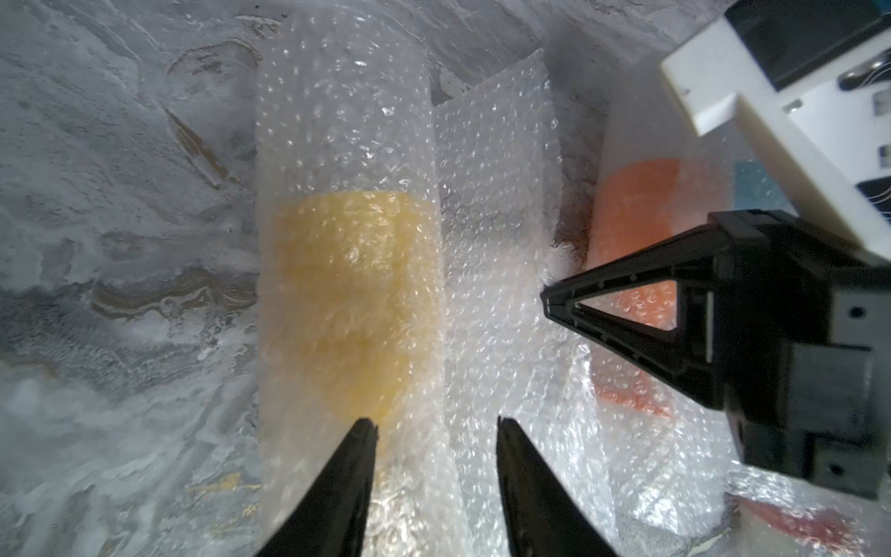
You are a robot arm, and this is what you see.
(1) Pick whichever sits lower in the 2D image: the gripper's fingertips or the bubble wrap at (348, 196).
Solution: The gripper's fingertips
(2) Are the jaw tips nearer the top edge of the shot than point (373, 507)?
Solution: Yes
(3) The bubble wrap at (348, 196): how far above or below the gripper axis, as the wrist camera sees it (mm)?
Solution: 54 mm up
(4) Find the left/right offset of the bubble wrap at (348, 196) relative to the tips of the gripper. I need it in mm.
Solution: 39 mm to the left
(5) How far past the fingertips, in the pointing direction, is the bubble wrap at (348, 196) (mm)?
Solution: Roughly 67 mm
